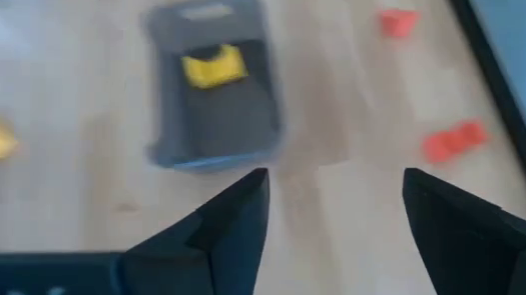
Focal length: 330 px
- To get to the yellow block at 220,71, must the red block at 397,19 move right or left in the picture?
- Left.
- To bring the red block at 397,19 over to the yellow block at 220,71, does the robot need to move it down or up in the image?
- Down.
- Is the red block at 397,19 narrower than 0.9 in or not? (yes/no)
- No.
